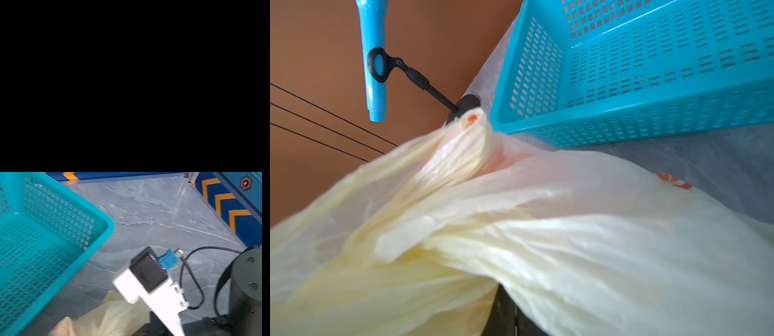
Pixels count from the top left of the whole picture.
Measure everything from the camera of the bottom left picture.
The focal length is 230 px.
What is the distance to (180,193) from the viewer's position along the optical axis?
0.785m

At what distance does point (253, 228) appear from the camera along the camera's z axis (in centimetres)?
73.6

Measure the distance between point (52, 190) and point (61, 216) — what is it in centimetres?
4.9

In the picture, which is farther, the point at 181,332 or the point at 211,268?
the point at 211,268

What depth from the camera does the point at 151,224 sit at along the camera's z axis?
2.113 feet

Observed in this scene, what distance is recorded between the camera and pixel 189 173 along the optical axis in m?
0.899

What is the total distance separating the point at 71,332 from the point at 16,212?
382mm

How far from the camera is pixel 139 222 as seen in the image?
2.089 ft

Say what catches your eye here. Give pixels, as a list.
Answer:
- empty teal mesh basket [109, 229]

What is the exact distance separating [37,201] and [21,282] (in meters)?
0.168

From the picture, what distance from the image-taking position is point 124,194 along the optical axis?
69.8 centimetres

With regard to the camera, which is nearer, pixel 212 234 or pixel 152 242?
pixel 152 242

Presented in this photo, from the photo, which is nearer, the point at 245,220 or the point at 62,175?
the point at 62,175

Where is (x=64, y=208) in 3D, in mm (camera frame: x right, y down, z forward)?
(-133, -85, 490)

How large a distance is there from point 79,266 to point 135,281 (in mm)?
188

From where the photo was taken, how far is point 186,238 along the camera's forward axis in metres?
0.646

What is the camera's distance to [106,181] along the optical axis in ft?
2.338

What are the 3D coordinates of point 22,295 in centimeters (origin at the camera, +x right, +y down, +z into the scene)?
(-19.3, 7.2, 43.2)
